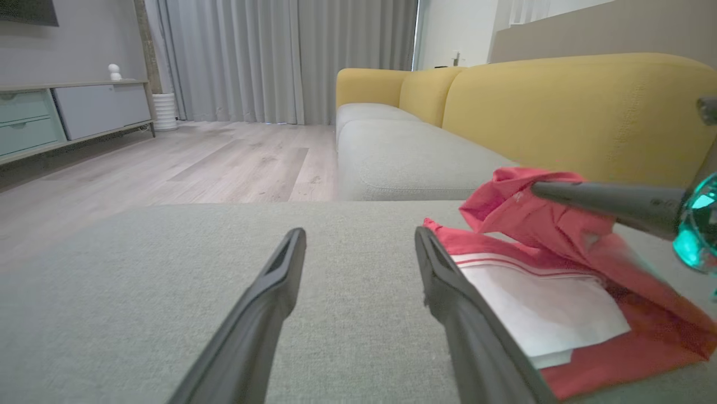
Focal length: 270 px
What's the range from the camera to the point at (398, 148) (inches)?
34.5
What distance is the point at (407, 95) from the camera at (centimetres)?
234.9
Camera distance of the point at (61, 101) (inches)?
60.6
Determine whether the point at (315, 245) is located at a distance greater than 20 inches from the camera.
No
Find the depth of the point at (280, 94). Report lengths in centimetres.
332.9
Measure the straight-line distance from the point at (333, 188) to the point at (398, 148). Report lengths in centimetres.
71.6
